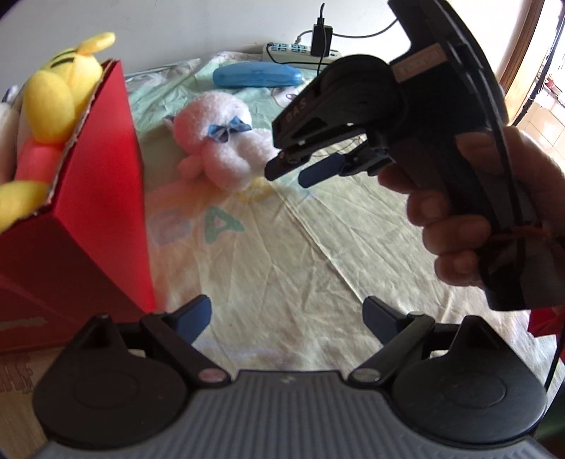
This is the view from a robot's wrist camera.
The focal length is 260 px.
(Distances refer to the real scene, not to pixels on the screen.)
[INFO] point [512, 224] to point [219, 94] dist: 0.260 m
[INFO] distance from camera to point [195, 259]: 0.203 m
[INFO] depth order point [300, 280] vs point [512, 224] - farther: Point [300, 280]
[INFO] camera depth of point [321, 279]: 0.206 m
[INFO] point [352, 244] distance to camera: 0.229 m
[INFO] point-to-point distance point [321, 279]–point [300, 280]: 0.017 m
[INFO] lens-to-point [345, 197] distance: 0.262 m
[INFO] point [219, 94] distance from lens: 0.230 m
